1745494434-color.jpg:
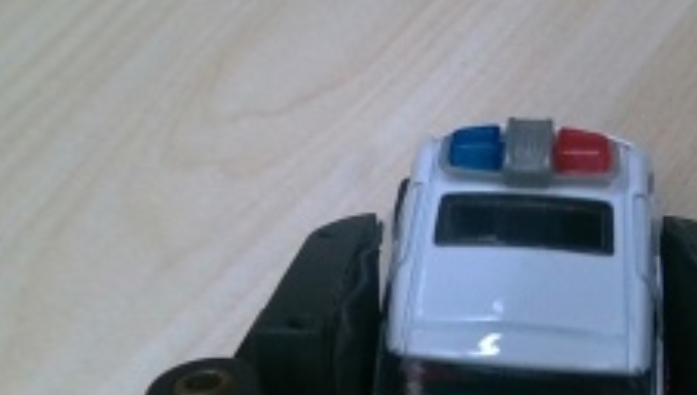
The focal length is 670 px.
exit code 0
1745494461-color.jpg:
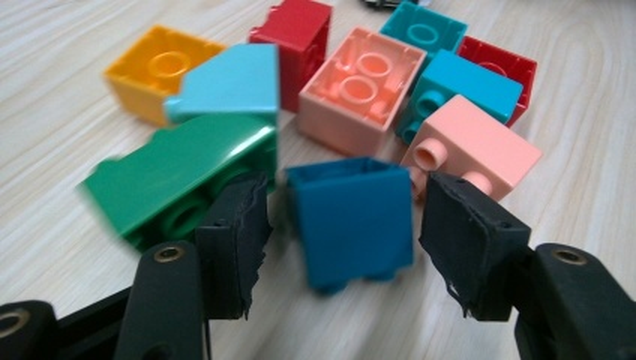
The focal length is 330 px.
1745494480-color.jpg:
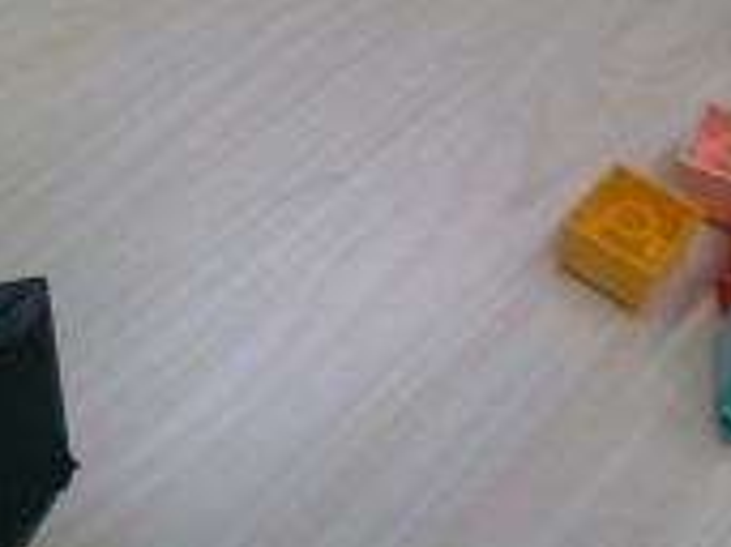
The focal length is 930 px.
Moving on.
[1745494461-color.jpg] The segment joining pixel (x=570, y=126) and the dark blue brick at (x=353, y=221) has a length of 129 mm.
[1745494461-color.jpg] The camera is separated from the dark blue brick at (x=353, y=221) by 91 mm.
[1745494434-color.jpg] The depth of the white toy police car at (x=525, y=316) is 70 mm.
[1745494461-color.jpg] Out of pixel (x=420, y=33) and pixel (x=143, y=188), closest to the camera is pixel (x=143, y=188).
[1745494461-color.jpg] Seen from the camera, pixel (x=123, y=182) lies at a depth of 80 mm.
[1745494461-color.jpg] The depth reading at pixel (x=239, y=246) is 66 mm.
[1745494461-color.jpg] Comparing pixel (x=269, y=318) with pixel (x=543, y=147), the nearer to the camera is pixel (x=269, y=318).
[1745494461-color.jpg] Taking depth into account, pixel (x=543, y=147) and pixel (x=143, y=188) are 156 mm apart.
